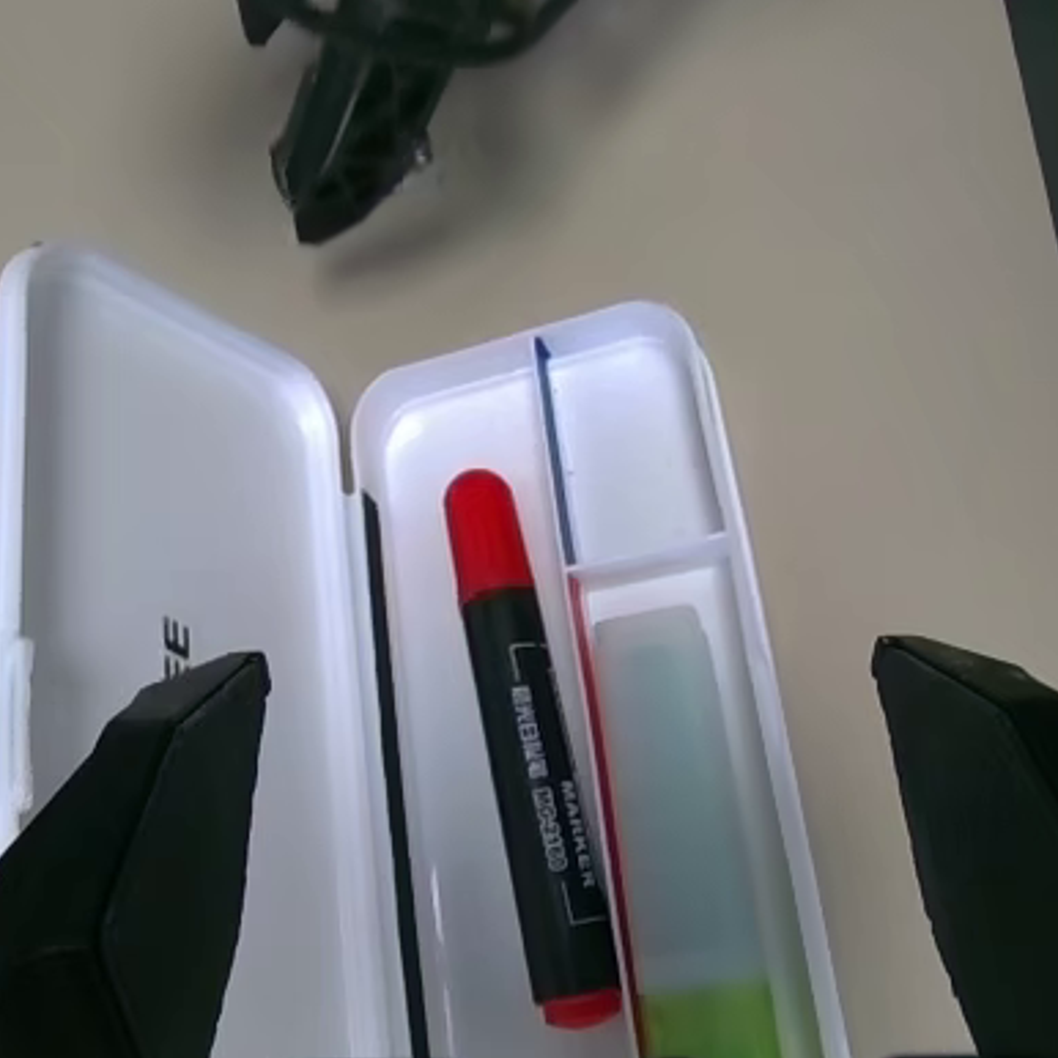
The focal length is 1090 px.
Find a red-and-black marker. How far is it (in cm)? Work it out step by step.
Position in the image: (541, 809)
Edges: (481, 469), (584, 1027)
Size in pixels = sqrt((584 - 481)**2 + (1027 - 469)**2) = 567 px
True size ~ 12.5 cm
Depth = focal length * true size / size in pixels = 1090 * 12.5 / 567 = 24.0 cm
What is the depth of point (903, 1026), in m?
0.21
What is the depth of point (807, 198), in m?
0.26
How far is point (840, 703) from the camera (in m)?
0.23
